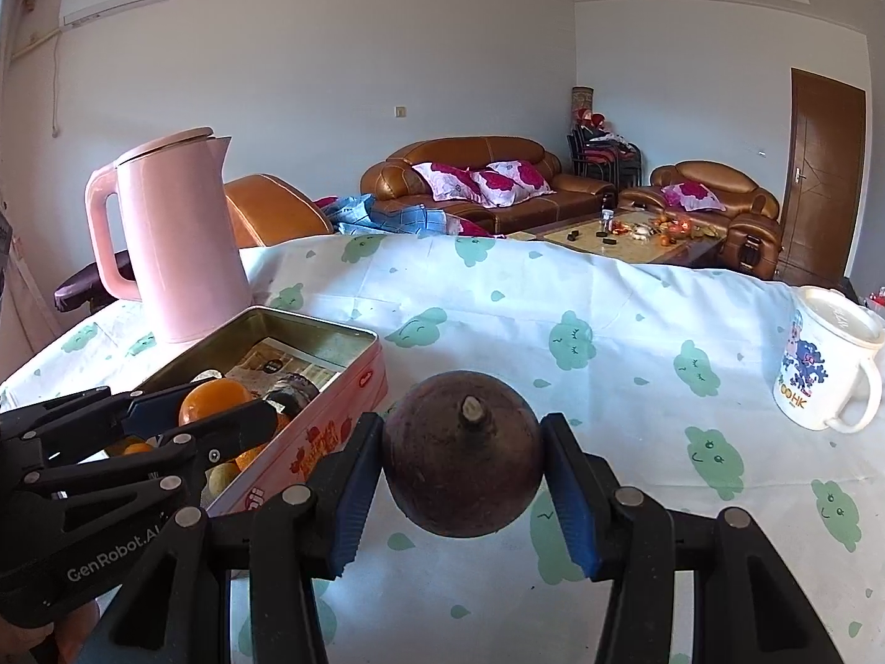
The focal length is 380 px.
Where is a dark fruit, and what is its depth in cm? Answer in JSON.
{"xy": [460, 440], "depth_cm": 9.4}
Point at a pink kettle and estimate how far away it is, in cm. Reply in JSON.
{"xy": [191, 283], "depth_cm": 32.3}
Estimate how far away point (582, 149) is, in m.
3.616
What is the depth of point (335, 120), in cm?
229.9
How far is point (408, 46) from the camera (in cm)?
239.2
